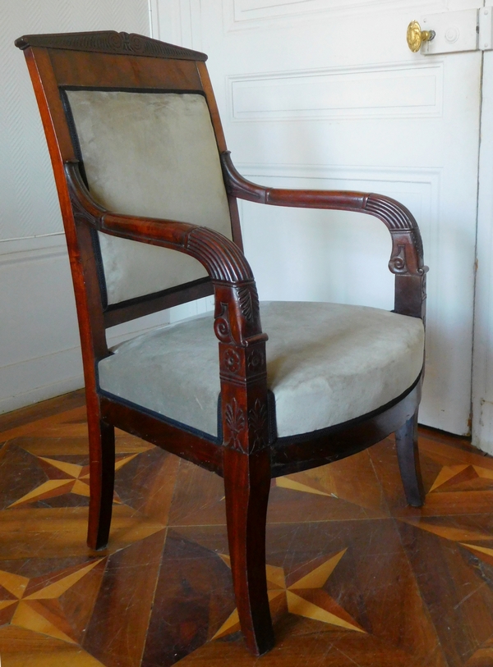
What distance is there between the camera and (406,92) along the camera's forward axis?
1.68 m

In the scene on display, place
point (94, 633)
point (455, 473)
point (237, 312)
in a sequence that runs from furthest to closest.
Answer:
point (455, 473)
point (94, 633)
point (237, 312)

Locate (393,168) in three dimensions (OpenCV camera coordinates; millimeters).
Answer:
(386, -432, 1750)

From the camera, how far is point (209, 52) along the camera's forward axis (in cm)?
210

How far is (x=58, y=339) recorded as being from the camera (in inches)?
87.8

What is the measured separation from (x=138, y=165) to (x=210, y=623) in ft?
2.73

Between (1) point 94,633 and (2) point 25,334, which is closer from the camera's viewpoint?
(1) point 94,633

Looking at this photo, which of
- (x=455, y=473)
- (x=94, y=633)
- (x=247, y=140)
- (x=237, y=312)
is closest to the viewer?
(x=237, y=312)

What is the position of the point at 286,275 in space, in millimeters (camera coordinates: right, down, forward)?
(123, -180, 2070)

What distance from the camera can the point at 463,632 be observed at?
3.65 feet

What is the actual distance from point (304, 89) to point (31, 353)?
1.18m

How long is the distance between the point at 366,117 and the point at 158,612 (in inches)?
51.4

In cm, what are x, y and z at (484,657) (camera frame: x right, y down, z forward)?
(38, 51, 106)

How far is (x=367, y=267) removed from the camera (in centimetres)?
188

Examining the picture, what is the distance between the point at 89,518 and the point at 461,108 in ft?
4.13

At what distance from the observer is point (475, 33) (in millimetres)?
1520

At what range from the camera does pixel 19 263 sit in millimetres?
2094

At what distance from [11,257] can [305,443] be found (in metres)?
1.40

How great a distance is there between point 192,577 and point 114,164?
0.79m

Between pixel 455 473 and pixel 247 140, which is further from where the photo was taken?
pixel 247 140

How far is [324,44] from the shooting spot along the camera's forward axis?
1809 mm

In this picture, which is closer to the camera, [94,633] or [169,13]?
[94,633]

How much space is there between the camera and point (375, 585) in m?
1.23
